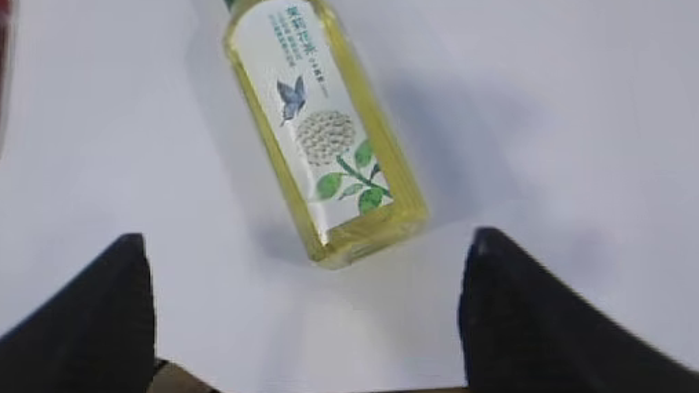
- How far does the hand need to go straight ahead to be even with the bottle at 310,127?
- Roughly 17.6 cm ahead of the tips.
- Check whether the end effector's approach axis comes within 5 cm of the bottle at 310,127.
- No
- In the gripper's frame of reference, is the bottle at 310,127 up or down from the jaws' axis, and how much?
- Move 6.2 cm down.
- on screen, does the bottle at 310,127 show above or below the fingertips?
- In the picture, the bottle at 310,127 is above the fingertips.
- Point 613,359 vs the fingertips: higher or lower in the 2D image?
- In the 2D image, point 613,359 appears lower than the fingertips.
